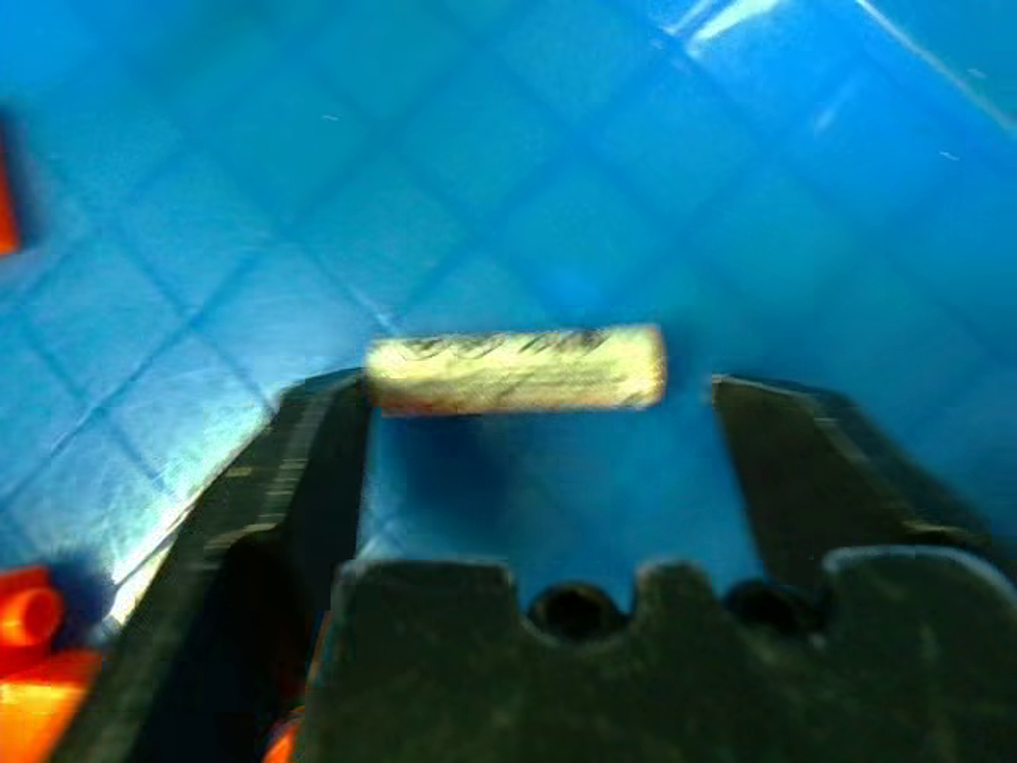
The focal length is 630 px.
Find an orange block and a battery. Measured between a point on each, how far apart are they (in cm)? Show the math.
Orange block: pixel (40, 698), depth ≈ 9.9 cm
Battery: pixel (612, 366), depth ≈ 10.1 cm
Gap across the image ≈ 10.6 cm
Depth gap = 10.1 - 9.9 = 0.2 cm
Straight-line distance = sqrt(gap across the image^2 + depth gap^2) = sqrt(10.6^2 + 0.2^2) = 10.6 cm
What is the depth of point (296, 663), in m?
0.068
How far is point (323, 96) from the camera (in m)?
0.124
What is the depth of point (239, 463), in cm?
6.9
